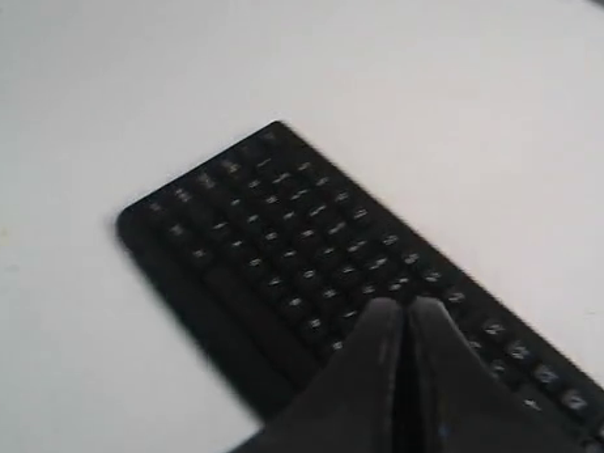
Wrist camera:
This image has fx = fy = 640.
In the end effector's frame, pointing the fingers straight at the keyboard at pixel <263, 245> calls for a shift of 82 millimetres to the left and 97 millimetres down.
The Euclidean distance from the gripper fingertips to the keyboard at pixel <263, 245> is 301 millimetres.
